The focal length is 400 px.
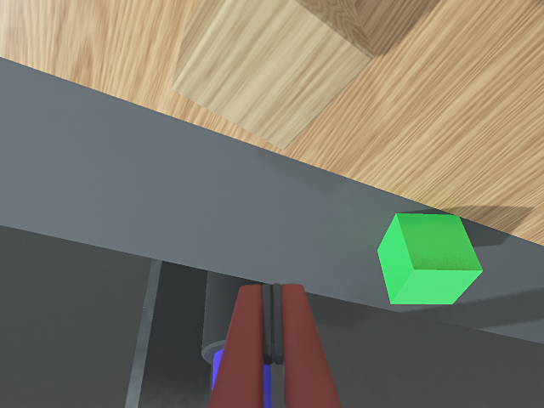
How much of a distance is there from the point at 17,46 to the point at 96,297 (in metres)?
1.716

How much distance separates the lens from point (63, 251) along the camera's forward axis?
1453mm

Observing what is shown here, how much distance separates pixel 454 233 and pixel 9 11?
0.961ft

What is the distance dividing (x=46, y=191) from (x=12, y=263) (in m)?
1.493

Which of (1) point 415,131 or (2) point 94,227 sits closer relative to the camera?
(1) point 415,131

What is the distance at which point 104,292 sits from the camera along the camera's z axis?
169.1 cm

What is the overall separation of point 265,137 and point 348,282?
24.2 centimetres

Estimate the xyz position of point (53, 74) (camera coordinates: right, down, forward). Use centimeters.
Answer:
(-11.0, -6.5, 20.2)

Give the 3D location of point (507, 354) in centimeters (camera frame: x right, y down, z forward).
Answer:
(143.5, 91.8, 245.0)

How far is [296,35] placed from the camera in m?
0.136

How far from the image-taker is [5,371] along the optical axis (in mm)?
2334

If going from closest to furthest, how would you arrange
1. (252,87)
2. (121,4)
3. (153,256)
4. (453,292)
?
(252,87), (121,4), (453,292), (153,256)

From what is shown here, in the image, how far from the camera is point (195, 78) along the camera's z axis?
0.147m

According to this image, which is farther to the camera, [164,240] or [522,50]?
[164,240]

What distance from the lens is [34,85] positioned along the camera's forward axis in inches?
8.18

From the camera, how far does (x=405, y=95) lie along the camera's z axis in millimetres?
219

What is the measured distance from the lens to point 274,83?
0.150m
